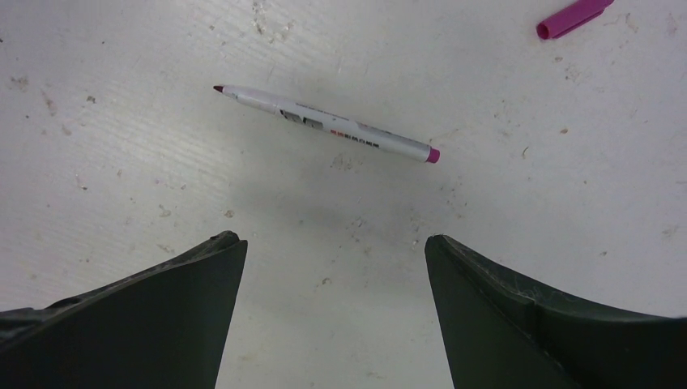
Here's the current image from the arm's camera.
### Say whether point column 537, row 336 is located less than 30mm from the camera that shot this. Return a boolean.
false

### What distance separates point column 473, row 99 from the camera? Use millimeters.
213mm

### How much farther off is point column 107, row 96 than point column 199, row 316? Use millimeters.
82mm

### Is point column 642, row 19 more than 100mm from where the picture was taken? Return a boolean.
true

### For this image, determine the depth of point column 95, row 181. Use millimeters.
197mm

